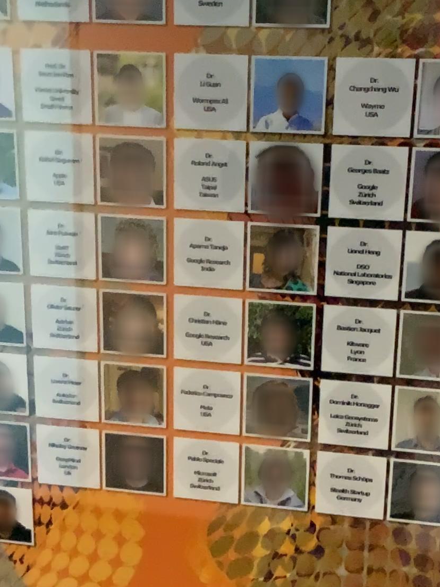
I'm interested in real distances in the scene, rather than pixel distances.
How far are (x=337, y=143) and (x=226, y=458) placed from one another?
352mm

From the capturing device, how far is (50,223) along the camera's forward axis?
0.87m

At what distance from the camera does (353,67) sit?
0.77m

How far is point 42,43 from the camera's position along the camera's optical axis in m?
0.81

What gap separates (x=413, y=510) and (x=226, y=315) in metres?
0.28

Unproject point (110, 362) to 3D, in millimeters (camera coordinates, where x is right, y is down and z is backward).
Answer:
(-115, 72, -906)

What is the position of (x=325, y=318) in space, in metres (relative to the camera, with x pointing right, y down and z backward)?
(0.10, 0.02, -0.84)

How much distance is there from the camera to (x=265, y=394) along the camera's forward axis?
0.88 meters

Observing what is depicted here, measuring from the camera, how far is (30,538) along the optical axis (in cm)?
100

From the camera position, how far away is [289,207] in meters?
0.82

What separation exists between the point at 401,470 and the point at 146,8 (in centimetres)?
52

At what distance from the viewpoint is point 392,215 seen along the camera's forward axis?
0.80 m

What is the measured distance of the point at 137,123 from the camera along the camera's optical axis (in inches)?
32.2

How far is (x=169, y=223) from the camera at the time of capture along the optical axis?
0.84 metres

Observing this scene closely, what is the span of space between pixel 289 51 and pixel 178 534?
530mm

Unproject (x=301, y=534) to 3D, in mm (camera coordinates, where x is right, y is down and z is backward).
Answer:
(87, 255, -927)
